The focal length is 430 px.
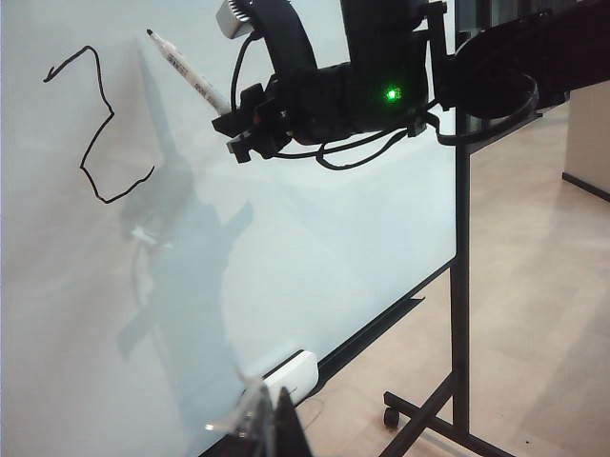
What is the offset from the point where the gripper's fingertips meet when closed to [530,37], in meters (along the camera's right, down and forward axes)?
(0.145, -0.158, 0.176)

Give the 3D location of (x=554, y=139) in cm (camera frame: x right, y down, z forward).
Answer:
(239.7, -89.8, 432.7)

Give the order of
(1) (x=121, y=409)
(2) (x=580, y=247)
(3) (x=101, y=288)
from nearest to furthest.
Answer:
(3) (x=101, y=288) → (1) (x=121, y=409) → (2) (x=580, y=247)

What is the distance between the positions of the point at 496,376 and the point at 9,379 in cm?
152.9

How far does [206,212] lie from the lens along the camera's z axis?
511 millimetres

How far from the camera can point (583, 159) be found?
9.706 feet

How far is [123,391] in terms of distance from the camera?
1.571 ft

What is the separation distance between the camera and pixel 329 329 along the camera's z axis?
0.719m

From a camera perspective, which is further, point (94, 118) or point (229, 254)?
point (229, 254)

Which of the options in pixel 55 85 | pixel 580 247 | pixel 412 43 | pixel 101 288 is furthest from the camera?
pixel 580 247

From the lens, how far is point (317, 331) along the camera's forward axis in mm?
699

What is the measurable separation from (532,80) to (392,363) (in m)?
1.545

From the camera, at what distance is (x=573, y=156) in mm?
3063

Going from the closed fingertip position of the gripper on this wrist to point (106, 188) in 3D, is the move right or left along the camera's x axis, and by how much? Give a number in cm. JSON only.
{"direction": "left", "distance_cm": 19.4}

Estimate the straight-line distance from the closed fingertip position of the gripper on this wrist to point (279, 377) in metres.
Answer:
0.553

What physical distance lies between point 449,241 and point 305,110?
2.327ft

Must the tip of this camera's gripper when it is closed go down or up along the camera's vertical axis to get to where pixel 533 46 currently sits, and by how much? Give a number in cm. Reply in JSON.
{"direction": "up", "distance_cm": 15.3}

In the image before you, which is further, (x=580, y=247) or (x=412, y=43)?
(x=580, y=247)

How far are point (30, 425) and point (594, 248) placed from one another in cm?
257.1

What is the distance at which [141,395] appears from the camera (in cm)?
49.5

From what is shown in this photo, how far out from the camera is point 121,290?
1.498ft

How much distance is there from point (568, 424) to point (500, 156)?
3.114 metres

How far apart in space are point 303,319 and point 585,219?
8.458ft

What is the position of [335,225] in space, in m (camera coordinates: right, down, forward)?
(0.036, -0.007, 0.682)

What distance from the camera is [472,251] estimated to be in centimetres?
243.8

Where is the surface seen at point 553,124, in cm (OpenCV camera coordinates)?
(266.5, -117.2, 483.2)
